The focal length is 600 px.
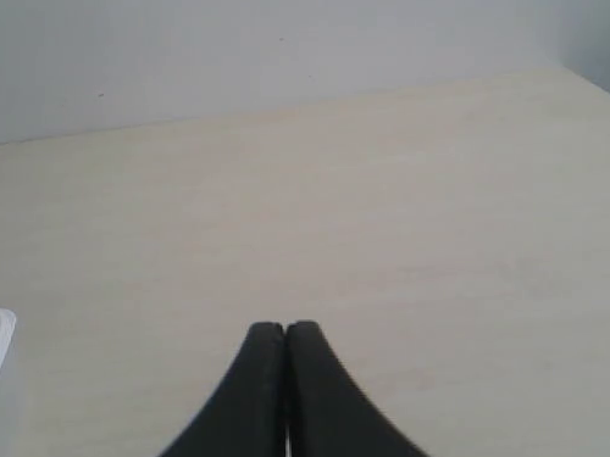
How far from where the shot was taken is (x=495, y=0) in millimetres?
679

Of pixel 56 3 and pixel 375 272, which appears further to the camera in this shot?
pixel 56 3

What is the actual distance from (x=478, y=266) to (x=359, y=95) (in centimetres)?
34.2

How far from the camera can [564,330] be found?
0.379 metres

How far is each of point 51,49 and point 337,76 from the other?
1.046 ft

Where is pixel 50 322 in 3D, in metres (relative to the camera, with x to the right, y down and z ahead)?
(-0.176, 0.065, 0.415)

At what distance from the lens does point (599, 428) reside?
1.056ft

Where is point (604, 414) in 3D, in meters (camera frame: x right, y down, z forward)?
(0.155, 0.097, 0.329)

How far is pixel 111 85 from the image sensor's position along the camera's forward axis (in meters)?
0.666

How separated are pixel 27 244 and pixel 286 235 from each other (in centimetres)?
21.9

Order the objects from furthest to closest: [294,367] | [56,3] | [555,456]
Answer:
[56,3], [555,456], [294,367]

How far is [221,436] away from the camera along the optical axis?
7.8 cm

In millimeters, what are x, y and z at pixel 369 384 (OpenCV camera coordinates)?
(36, 89, 352)

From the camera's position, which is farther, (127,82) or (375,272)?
(127,82)

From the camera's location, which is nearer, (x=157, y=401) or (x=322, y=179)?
(x=157, y=401)

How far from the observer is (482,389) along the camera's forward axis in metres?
0.346

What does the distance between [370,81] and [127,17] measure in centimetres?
28.4

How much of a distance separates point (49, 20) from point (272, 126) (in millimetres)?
259

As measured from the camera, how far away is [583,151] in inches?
22.17

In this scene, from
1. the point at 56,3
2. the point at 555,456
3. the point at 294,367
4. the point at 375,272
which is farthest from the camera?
the point at 56,3

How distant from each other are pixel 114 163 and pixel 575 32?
550mm

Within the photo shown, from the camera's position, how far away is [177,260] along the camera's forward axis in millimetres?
466

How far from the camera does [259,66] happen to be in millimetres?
681
